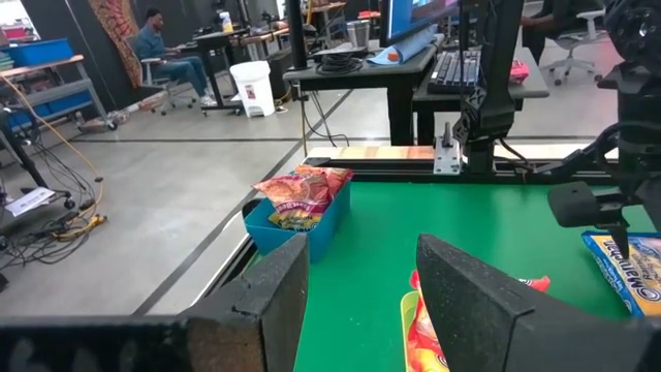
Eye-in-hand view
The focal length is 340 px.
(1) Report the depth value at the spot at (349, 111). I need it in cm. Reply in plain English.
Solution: The spot at (349, 111) appears at a camera distance of 372.7 centimetres.
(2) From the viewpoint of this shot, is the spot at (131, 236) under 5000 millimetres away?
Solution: yes
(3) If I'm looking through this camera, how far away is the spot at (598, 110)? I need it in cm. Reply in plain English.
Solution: Seen from the camera, the spot at (598, 110) lies at a depth of 286.3 centimetres.
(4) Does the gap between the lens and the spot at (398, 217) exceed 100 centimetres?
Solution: no
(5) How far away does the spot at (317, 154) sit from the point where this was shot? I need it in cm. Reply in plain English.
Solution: Seen from the camera, the spot at (317, 154) lies at a depth of 84.8 centimetres.
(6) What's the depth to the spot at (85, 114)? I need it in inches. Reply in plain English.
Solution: Relative to the camera, the spot at (85, 114) sits at a depth of 179.8 inches.
